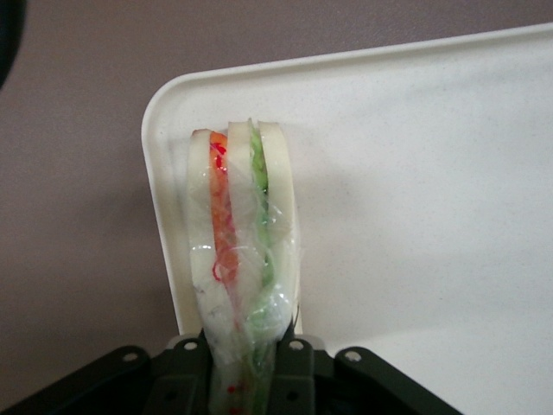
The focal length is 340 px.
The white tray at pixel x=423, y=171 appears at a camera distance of 18.7 centimeters.
